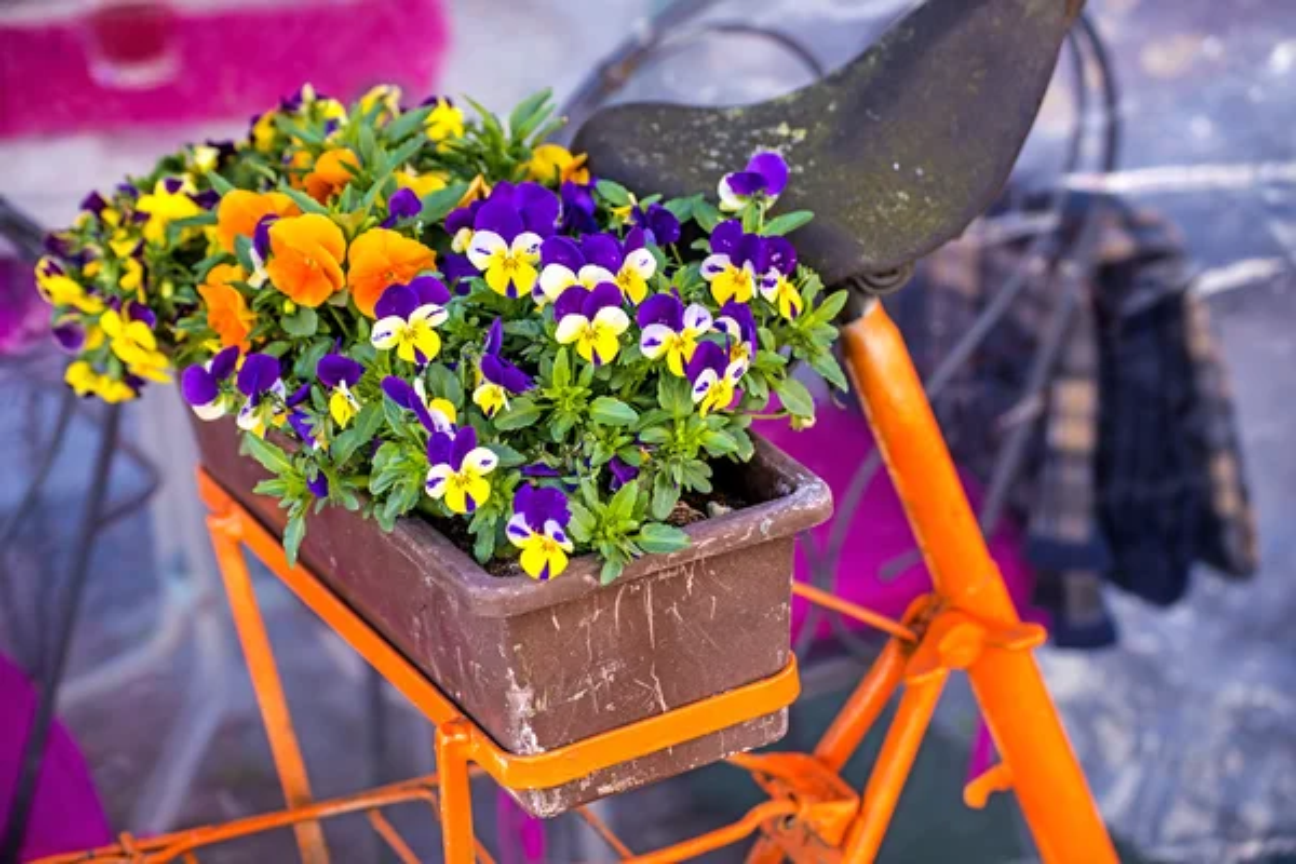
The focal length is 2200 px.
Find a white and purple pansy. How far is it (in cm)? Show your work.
Position in the image: (510, 236)
Edge pixels: (493, 290), (530, 184)
Apparent span = √((530 − 493)² + (290 − 184)²) = 112 px
True span ≈ 5.9 cm
Depth = focal length × true span ÷ apparent span = 2200 × 5.9 ÷ 112 = 115.9 cm
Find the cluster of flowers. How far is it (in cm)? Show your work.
Position in the image: (452, 320)
Edge pixels: (44, 262), (841, 379)
Apparent span = √((841 − 44)² + (379 − 262)²) = 806 px
True span ≈ 43.0 cm
Depth = focal length × true span ÷ apparent span = 2200 × 43.0 ÷ 806 = 117.4 cm
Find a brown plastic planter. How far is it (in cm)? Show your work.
Position in the image: (575, 621)
Edge pixels: (208, 469), (787, 642)
Apparent span = √((787 − 208)² + (642 − 469)²) = 604 px
True span ≈ 31.2 cm
Depth = focal length × true span ÷ apparent span = 2200 × 31.2 ÷ 604 = 113.6 cm
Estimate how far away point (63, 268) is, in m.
1.40
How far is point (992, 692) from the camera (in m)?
1.45
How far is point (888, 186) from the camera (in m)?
1.31
